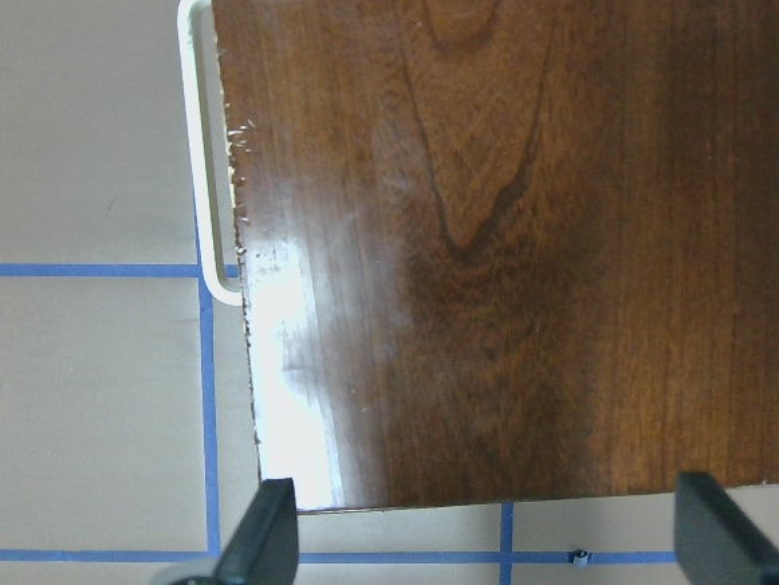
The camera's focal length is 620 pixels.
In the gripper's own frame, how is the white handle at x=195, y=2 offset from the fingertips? Left: 13.4 cm, up: 17.2 cm, forward: 17.2 cm
